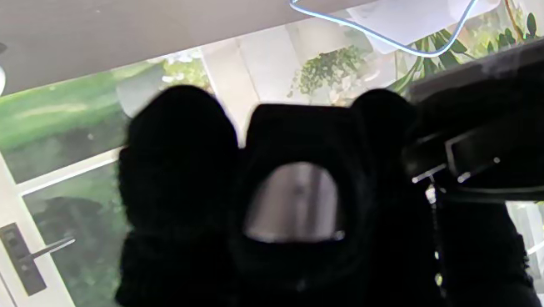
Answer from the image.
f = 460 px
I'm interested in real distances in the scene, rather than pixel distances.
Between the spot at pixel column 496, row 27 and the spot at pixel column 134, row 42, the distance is 65 cm.
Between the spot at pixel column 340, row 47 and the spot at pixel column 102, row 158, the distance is 34 cm.
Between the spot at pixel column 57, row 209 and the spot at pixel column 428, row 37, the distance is 56 cm.
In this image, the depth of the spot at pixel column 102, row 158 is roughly 55 cm.
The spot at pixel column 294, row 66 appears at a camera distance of 62 cm.
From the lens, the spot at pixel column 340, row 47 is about 65 cm away.
